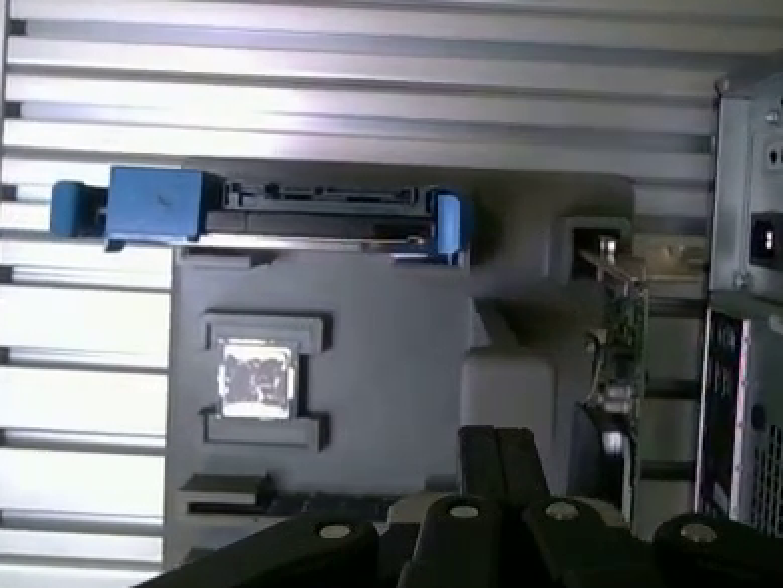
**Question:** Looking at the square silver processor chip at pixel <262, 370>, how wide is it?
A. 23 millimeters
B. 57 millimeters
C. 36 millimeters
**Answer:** C

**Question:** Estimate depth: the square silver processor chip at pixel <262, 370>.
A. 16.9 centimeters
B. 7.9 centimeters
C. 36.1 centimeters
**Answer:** C

